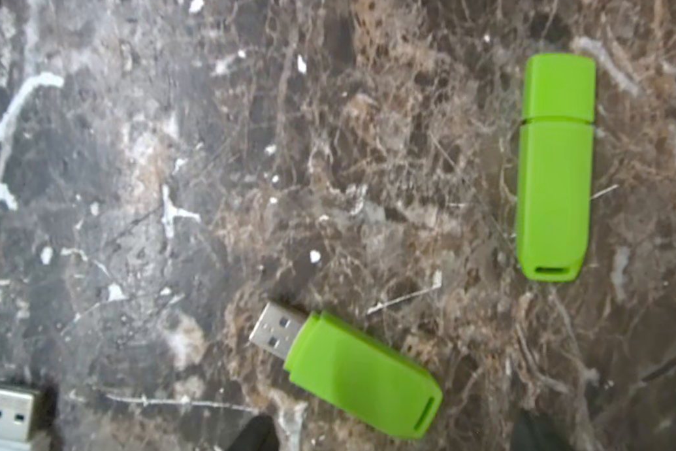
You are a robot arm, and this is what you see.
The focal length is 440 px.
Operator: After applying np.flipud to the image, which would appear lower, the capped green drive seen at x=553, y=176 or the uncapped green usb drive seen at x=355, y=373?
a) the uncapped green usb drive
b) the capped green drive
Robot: b)
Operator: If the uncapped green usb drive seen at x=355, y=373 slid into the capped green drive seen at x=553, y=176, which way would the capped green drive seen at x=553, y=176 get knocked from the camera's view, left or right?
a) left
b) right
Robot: b)
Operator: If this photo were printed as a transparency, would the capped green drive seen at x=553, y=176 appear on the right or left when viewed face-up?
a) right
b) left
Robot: a)
